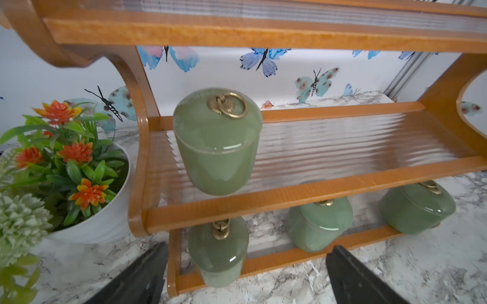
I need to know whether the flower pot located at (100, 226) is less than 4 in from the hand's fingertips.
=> Nope
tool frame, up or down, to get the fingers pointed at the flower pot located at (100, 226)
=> Down
